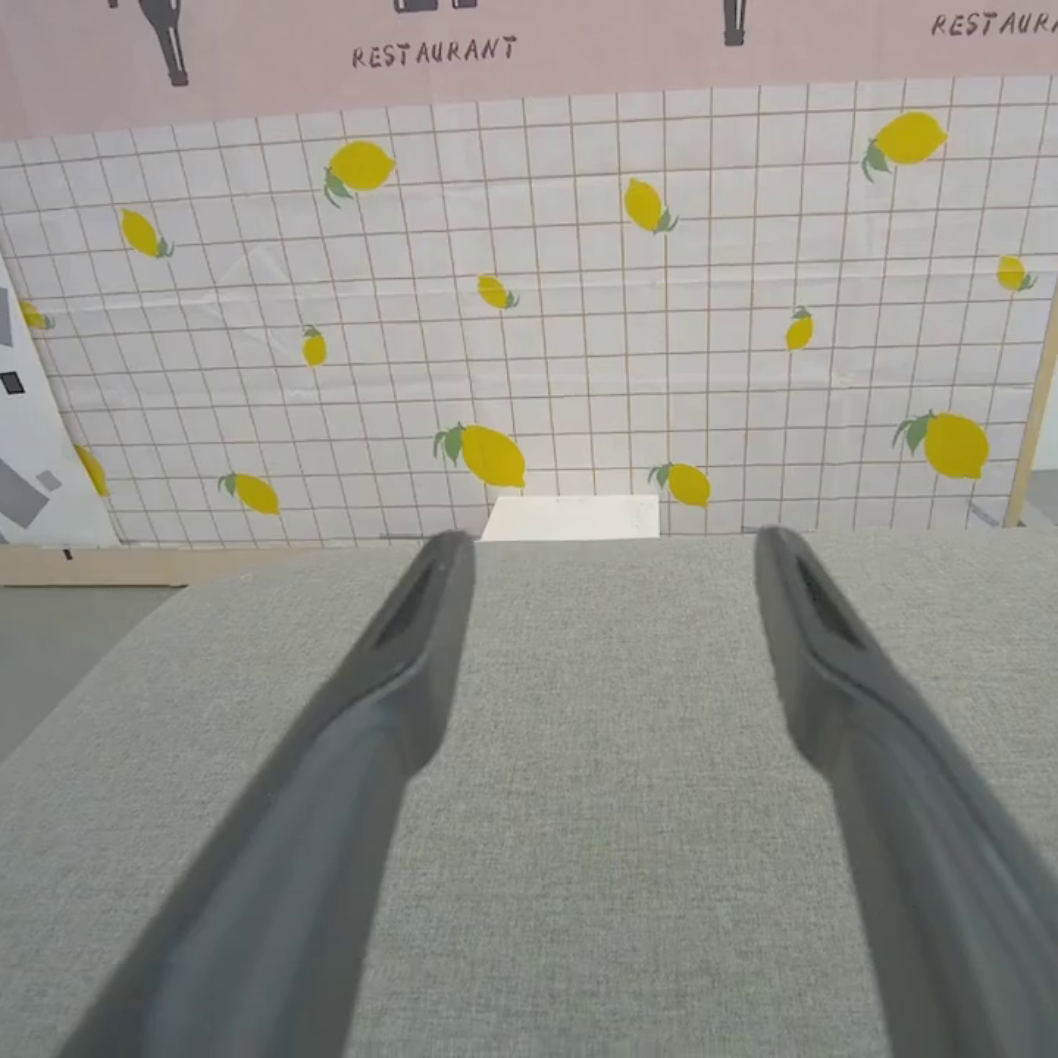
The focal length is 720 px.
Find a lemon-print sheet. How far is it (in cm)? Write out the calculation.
Pixel: (688, 296)
Endpoints: (34, 328), (1049, 300)
Span in the image = sqrt((1049 - 34)**2 + (328 - 300)**2) = 1015 px
Real span ~ 120.5 cm
Distance from the camera = focal length * real span / span in the image = 720 * 120.5 / 1015 = 85.5 cm
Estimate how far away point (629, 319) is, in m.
0.83
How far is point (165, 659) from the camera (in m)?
0.36
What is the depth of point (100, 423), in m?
0.92
